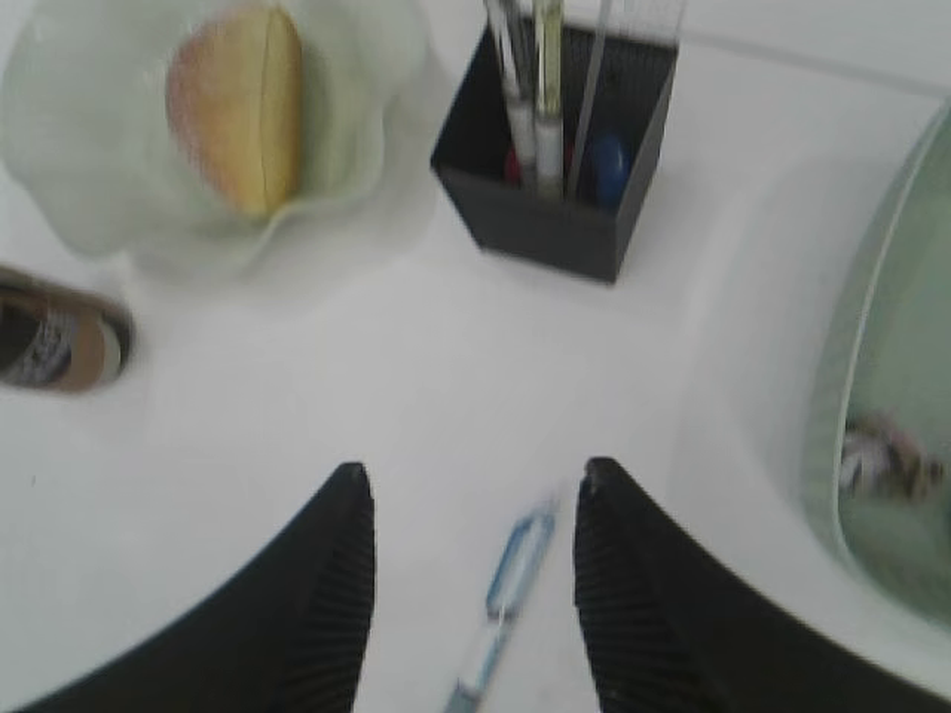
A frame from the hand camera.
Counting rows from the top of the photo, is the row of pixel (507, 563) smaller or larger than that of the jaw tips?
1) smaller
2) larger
2) larger
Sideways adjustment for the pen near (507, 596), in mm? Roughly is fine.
right: 18 millimeters
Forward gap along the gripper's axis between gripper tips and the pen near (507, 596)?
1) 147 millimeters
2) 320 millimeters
1) 147 millimeters
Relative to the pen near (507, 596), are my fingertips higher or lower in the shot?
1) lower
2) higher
2) higher
